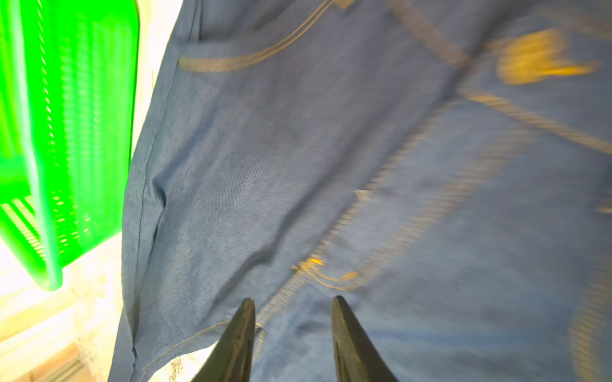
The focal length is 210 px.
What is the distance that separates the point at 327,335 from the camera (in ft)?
0.679

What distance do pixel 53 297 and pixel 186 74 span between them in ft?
2.325

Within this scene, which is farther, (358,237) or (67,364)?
(67,364)

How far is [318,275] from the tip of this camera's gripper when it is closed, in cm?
10.7

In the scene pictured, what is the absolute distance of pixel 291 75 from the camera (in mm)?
164

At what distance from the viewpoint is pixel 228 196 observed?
0.222 metres

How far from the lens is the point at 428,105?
13.0cm

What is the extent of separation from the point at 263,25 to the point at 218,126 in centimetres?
9.0

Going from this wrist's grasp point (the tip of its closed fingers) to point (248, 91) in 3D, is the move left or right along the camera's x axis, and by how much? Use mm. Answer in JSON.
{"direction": "left", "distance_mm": 35}

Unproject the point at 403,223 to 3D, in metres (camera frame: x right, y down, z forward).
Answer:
(0.080, 0.024, 0.152)

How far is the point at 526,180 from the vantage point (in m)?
0.119

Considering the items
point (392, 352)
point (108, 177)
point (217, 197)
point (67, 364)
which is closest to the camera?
point (392, 352)

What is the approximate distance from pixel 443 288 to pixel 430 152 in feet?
0.296

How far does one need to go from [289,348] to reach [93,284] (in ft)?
1.590

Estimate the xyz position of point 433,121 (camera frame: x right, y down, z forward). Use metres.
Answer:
(0.087, -0.038, 0.131)

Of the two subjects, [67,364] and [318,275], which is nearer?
[318,275]

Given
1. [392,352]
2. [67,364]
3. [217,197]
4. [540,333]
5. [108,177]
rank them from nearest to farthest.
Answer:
[540,333]
[392,352]
[217,197]
[108,177]
[67,364]

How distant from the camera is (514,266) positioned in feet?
0.426

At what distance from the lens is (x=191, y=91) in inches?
8.31

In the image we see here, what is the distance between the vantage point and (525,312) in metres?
0.133

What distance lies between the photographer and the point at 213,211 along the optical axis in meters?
0.237

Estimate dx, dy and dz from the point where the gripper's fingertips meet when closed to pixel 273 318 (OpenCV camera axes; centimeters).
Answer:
(-1.9, 8.5, 14.2)

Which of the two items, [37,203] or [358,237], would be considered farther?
[37,203]

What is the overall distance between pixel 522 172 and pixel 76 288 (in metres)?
0.808

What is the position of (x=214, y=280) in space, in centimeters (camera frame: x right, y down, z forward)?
(-9.6, 10.8, 26.7)

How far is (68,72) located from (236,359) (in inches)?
9.80

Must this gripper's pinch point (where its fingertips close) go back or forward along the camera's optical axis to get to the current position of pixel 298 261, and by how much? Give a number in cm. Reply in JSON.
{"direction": "forward", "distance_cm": 10.7}
